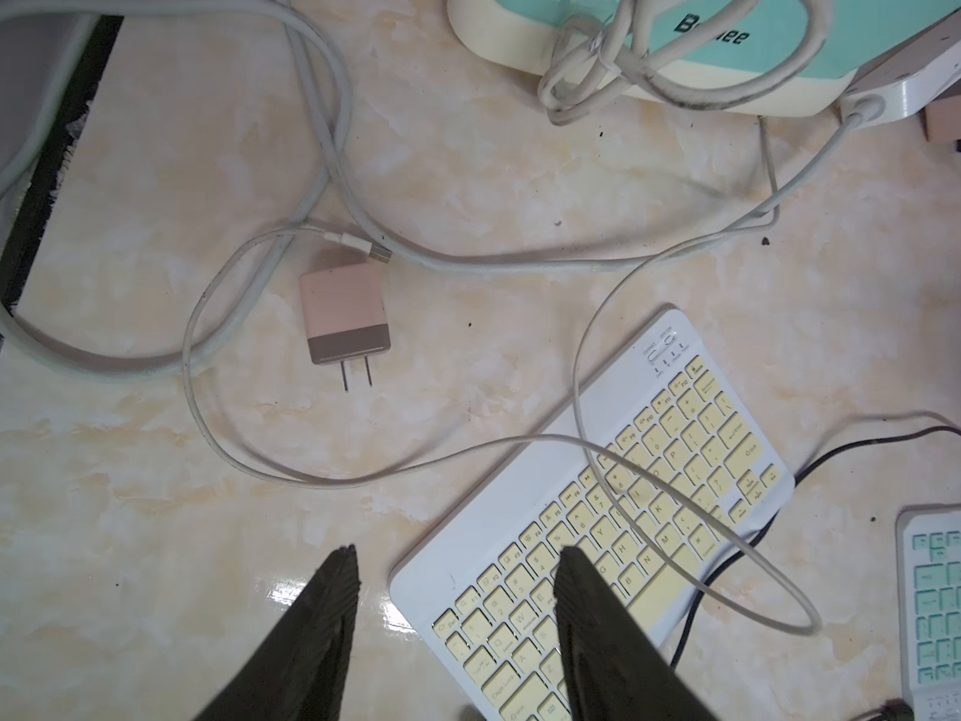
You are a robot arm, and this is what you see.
To get to the yellow keyboard near 587,520, does the pink charger need to travel up or down in the frame?
Options: up | down
Answer: down
Which side of the yellow keyboard near 587,520 is the pink charger on in the image, left or right?
Options: left | right
Answer: left
